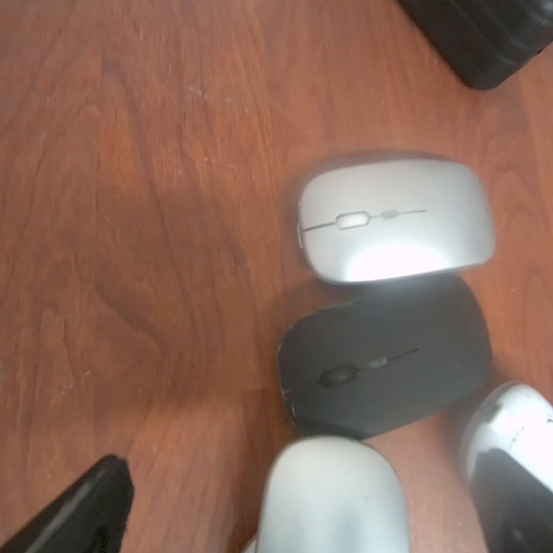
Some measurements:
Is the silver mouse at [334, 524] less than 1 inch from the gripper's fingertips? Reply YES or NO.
NO

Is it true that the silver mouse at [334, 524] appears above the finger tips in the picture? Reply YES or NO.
NO

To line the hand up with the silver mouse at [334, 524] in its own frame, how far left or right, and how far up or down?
right 10 mm, down 52 mm

